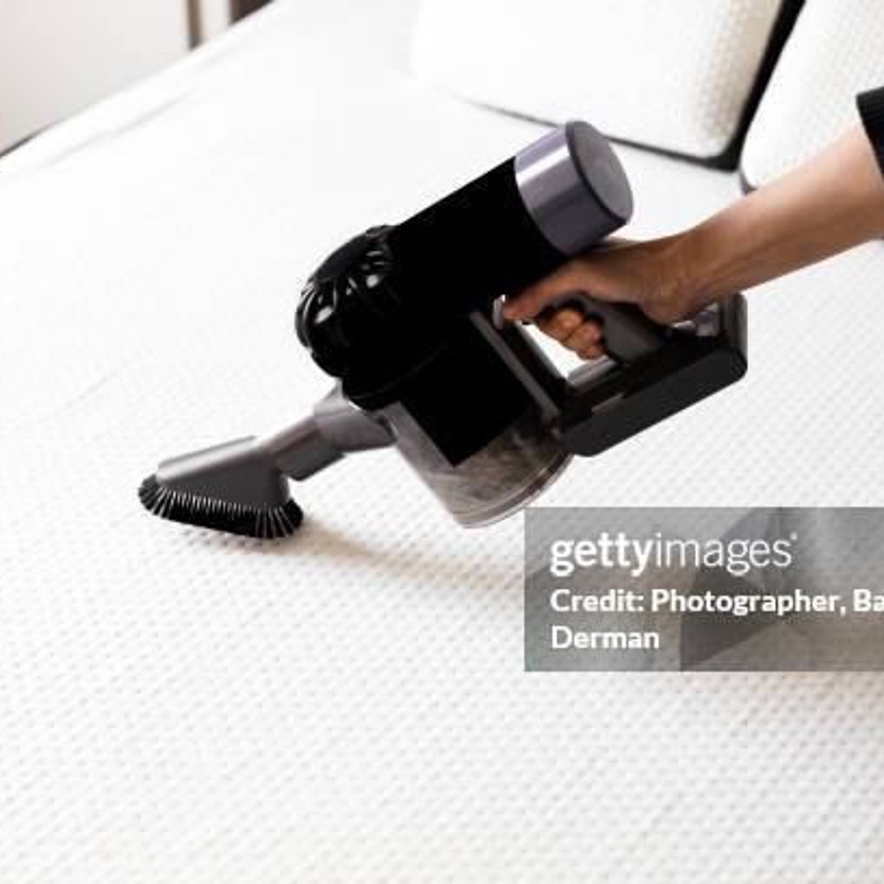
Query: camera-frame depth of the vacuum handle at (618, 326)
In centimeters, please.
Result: Roughly 143.3 cm
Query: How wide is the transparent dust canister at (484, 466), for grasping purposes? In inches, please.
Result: Roughly 4.5 in
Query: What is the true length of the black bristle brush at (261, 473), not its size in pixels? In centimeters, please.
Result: Roughly 18.7 cm
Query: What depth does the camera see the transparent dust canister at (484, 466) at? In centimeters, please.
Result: Roughly 146.6 cm
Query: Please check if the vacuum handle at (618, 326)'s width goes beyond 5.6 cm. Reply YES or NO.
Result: NO
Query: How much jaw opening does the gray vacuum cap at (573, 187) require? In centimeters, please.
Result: Roughly 8.0 cm
